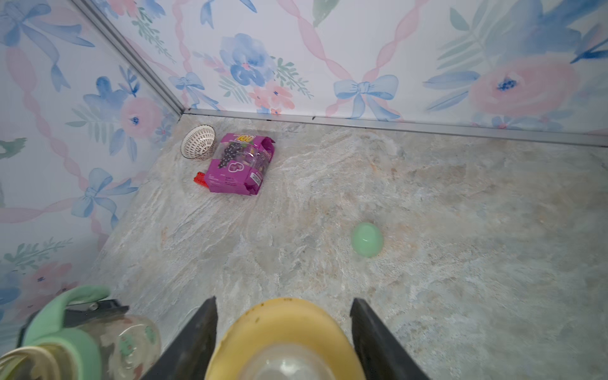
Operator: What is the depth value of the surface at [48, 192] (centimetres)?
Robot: 56.2
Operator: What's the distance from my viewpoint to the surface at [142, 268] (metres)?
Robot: 0.558
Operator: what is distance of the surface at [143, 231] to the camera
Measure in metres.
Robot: 0.611
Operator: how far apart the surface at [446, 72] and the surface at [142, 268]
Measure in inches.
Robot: 32.0
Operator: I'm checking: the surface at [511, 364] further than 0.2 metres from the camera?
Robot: Yes.
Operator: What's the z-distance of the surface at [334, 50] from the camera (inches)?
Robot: 17.9
